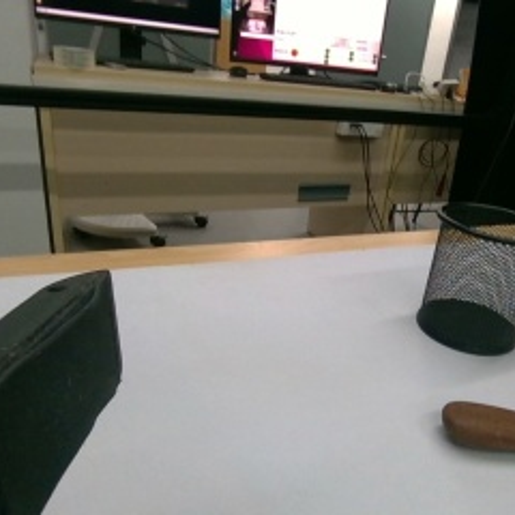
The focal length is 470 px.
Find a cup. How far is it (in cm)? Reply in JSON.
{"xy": [492, 245], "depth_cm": 32.9}
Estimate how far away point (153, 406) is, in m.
0.274
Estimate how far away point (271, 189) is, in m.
1.626
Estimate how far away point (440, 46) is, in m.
3.976
